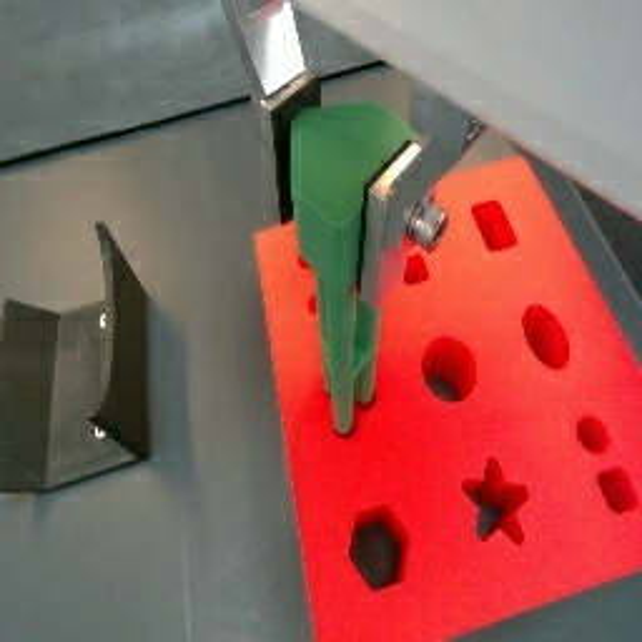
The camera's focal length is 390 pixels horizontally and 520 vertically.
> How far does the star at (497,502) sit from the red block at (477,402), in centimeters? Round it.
5 centimeters
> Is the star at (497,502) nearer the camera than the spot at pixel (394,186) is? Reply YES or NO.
NO.
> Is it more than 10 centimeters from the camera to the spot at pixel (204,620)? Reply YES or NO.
YES.
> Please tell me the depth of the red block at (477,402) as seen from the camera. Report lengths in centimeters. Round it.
The camera is 25 centimeters from the red block at (477,402).
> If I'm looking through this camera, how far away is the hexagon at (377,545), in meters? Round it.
0.26 meters, roughly.
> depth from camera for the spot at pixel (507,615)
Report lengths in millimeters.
Around 203 millimeters.
